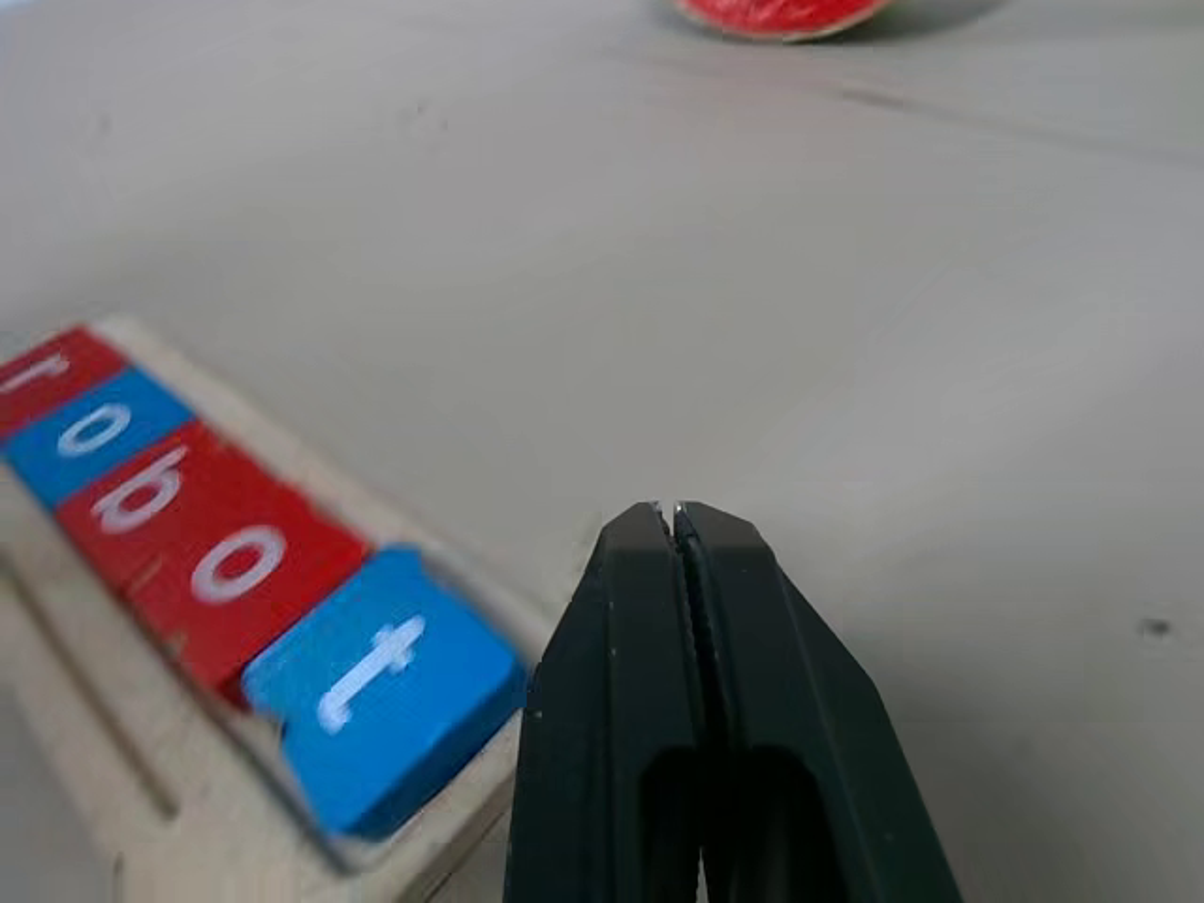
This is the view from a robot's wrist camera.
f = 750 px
The estimated width of the blue letter block near (390,681) is 2.8 cm.
